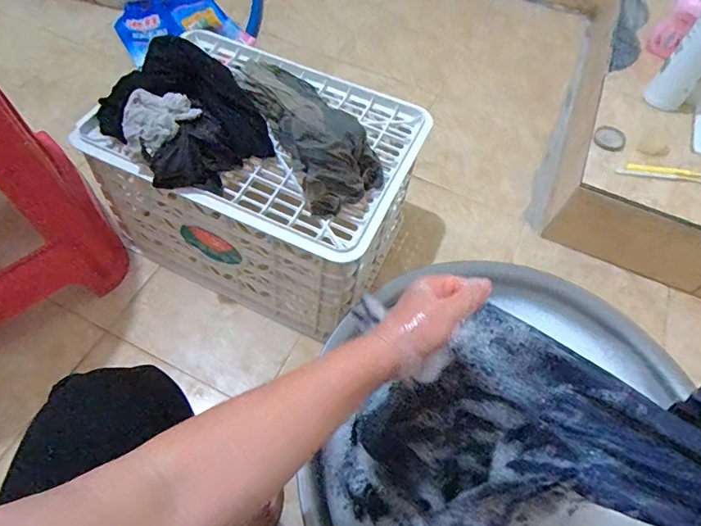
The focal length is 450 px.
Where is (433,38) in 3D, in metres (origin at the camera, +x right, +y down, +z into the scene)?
(0.247, -0.673, 1.380)

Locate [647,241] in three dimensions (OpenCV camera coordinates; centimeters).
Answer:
(54.8, -4.0, 87.3)

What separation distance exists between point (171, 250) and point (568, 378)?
0.709m

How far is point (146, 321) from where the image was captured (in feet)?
2.572

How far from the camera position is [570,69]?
52.82 inches

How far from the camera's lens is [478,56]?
1368mm

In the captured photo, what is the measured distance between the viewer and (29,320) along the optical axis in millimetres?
730

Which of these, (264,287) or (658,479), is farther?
(264,287)

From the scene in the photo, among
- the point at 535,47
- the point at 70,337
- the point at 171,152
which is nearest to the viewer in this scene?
the point at 171,152

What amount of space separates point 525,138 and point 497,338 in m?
0.914

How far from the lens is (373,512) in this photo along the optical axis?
1.916 ft

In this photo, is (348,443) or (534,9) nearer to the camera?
(348,443)

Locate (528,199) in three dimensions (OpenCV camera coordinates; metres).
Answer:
(0.395, -0.142, 1.036)

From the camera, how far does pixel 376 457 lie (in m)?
0.612

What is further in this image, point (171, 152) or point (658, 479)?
point (171, 152)

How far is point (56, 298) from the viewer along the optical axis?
732 millimetres

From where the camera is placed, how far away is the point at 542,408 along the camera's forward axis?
0.370 m

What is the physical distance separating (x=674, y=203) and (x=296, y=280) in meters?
0.689

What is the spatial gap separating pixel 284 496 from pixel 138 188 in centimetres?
53.8

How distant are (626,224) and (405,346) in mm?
708

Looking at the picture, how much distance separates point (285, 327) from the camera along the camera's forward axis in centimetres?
78.1

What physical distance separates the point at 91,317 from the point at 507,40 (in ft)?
4.563

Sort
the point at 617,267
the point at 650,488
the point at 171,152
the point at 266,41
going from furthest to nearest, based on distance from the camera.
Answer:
the point at 266,41, the point at 617,267, the point at 171,152, the point at 650,488
